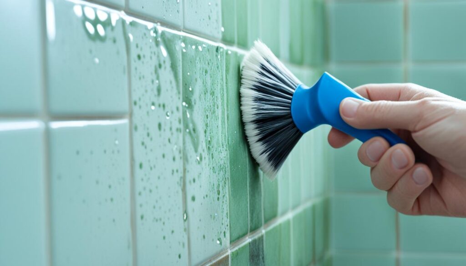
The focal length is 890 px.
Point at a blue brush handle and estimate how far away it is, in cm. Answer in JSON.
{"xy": [328, 109], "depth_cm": 69.0}
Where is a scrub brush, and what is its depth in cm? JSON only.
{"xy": [289, 109], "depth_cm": 71.6}
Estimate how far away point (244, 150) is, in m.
0.72
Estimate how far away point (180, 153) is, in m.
0.61
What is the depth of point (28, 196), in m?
0.48
